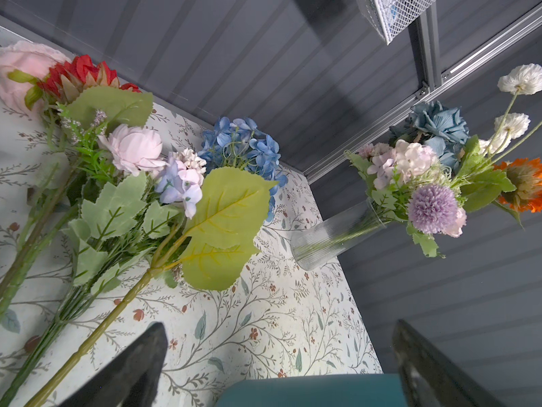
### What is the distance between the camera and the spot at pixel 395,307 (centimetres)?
approx. 63.3 centimetres

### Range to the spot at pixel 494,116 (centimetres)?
approx. 55.6 centimetres

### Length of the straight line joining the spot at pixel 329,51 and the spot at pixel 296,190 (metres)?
approx. 0.350 metres

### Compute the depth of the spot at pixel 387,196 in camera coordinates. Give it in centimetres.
approx. 37.6 centimetres

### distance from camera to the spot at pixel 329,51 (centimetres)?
approx. 47.6 centimetres

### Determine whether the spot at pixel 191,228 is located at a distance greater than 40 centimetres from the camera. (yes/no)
no

